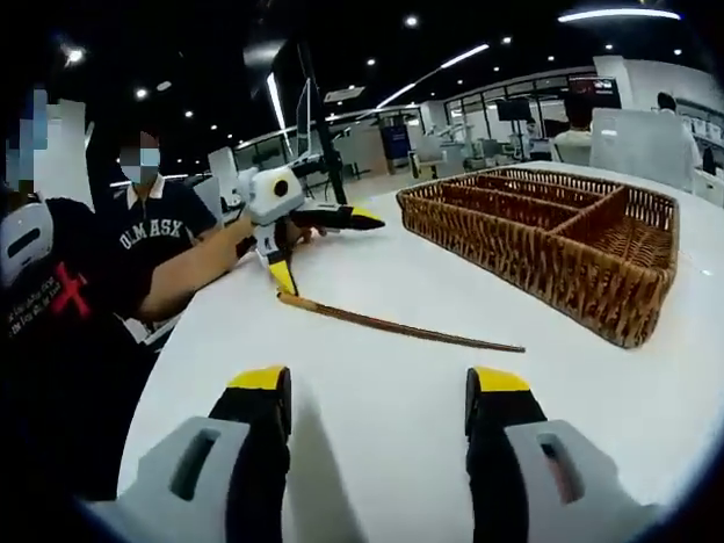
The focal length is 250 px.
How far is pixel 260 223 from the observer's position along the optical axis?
0.305 meters

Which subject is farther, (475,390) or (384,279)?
(384,279)

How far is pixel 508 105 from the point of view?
257.8 cm

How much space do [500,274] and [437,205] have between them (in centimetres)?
10.0

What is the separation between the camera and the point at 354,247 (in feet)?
1.127

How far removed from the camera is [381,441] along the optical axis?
10.0 centimetres

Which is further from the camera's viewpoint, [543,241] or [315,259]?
[315,259]

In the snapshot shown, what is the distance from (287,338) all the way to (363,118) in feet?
19.345

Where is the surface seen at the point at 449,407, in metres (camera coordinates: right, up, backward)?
(0.044, -0.072, -0.107)

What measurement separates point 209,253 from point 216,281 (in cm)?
4.9

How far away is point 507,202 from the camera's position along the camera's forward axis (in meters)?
0.238

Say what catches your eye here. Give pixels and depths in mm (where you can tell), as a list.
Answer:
- utensil [398,327]: 175 mm
- basket [548,240]: 123 mm
- dark shirt [154,240]

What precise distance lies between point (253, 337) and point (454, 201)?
0.322 metres

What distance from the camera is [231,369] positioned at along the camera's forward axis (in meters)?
0.168

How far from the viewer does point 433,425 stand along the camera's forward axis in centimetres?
10.1

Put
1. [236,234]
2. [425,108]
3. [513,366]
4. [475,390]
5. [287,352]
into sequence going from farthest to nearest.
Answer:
[425,108], [236,234], [287,352], [513,366], [475,390]

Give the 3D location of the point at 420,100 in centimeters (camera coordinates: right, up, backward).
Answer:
(137.1, 411.6, -472.2)

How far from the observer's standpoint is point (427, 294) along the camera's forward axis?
20.4 centimetres
